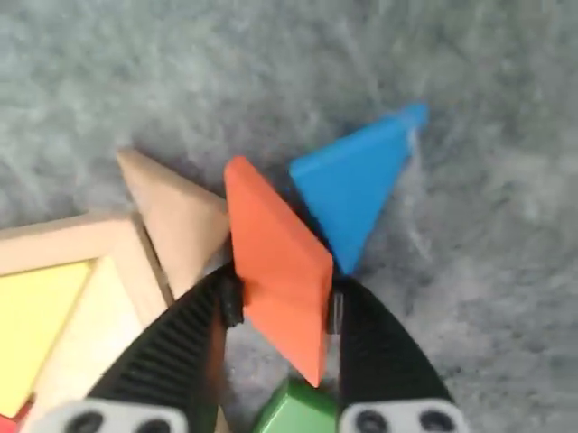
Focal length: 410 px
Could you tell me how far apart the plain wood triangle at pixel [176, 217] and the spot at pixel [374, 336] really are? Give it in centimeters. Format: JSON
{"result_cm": 5.7}

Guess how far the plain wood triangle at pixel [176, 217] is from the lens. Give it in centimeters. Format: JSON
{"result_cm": 10.7}

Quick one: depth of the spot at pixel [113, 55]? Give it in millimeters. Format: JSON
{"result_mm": 97}

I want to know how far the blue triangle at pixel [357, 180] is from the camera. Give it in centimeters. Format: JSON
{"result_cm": 9.9}

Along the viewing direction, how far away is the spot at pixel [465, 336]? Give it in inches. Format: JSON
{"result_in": 4.9}

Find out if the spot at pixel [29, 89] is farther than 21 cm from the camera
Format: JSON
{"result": false}

